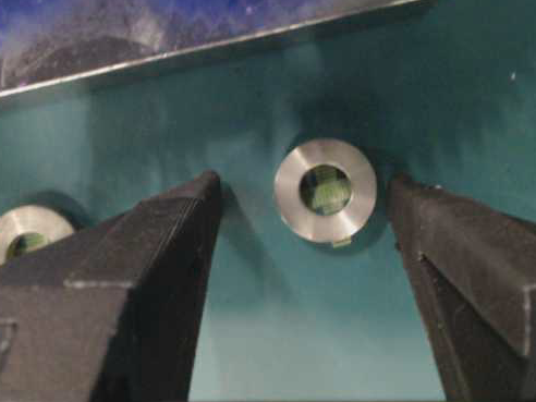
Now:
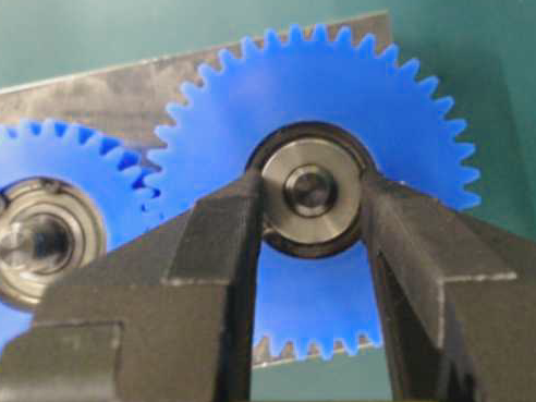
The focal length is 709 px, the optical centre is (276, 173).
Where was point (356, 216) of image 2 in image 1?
moved
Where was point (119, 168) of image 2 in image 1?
out of view
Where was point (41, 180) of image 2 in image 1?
out of view
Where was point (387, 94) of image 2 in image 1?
out of view
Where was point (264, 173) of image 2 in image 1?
moved
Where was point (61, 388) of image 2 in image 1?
on the gripper
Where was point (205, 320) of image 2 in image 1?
on the gripper
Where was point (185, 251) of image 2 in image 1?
on the gripper
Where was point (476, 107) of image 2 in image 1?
out of view
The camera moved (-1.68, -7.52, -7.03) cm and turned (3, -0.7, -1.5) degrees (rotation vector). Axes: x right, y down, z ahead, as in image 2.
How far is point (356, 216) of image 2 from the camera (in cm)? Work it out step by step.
Match in image 1: it moved, so can't triangulate
Depth by eye ≈ 16.9 cm
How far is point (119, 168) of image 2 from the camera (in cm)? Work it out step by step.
Match in image 1: out of view, so can't triangulate
Depth by eye ≈ 18.1 cm
